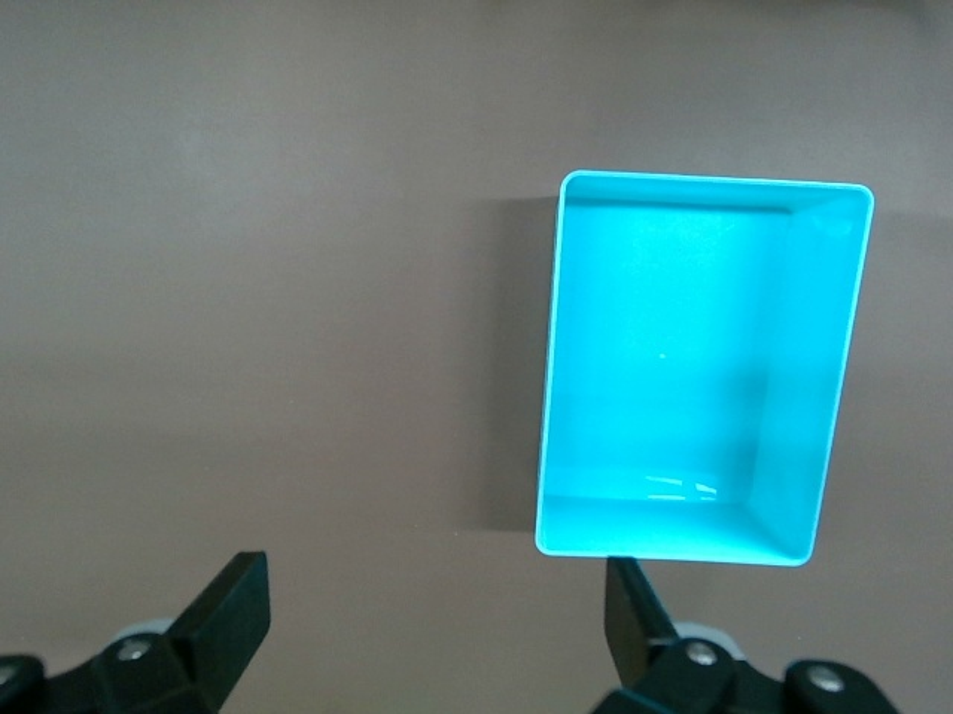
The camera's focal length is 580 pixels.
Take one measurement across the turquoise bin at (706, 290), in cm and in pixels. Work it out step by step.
Physical span ≈ 25.1 cm
Edges: (548, 358), (841, 379)
Apparent span = √((841 - 548)² + (379 - 358)²) = 294 px
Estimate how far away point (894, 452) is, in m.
0.58
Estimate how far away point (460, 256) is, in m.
0.55
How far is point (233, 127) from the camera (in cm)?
53.3
